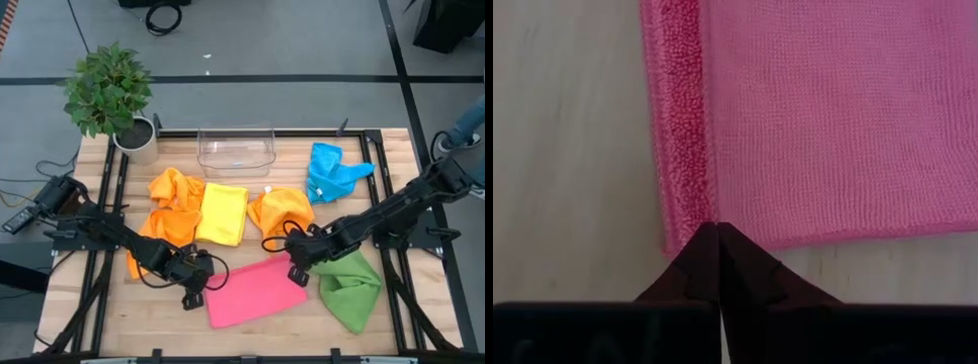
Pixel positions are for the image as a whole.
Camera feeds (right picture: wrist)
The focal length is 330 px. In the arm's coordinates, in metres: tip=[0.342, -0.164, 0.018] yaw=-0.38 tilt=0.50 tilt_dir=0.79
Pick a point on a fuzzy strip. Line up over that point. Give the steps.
Fuzzy strip: pixel (679, 132)
Where the gripper would land: (710, 239)
Gap right in the image ≈ -0.012 m
Gap up in the image ≈ 0.039 m
Image right, in the arm's axes = (cos(yaw), sin(yaw)) = (cos(-0.38), sin(-0.38)) = (0.929, -0.371)
Image up, in the arm's axes = (-sin(yaw), cos(yaw)) = (0.371, 0.929)
Move = gap right × image right + gap up × image up = -0.012 × (0.929, -0.371) + 0.039 × (0.371, 0.929) = (0.003, 0.041) m
Goal = tip + move = (0.342, -0.164) + (0.003, 0.041) = (0.345, -0.123) m
Distance to move = √(0.003² + 0.041²) = 0.041 m
Lined up before moving (within 0.02 m)? 0.041 ≥ 0.02, so no
